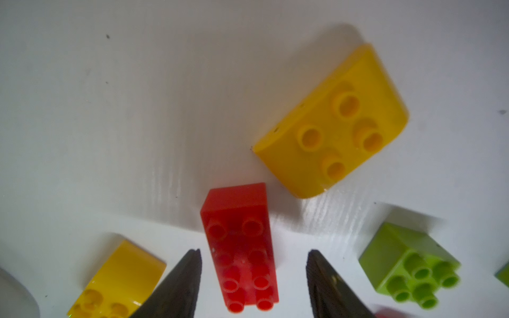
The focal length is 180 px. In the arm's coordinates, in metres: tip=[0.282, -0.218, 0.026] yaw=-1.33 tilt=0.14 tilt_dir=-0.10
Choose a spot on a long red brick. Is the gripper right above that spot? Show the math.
Long red brick: pixel (238, 248)
Where the gripper would land: (254, 259)
Offset right in the image ≈ -0.008 m
Offset up in the image ≈ 0.015 m
Image right, in the arm's axes = (cos(yaw), sin(yaw)) = (cos(-1.33), sin(-1.33)) = (0.238, -0.971)
Image up, in the arm's axes = (-sin(yaw), cos(yaw)) = (0.971, 0.238)
Move = offset right × image right + offset up × image up = -0.008 × (0.238, -0.971) + 0.015 × (0.971, 0.238) = (0.013, 0.011) m
Target = tip + move = (0.282, -0.218) + (0.013, 0.011) = (0.295, -0.207) m
Distance to move = √(0.013² + 0.011²) = 0.017 m
Lined up (within 0.02 m)? 0.017 < 0.02, so yes
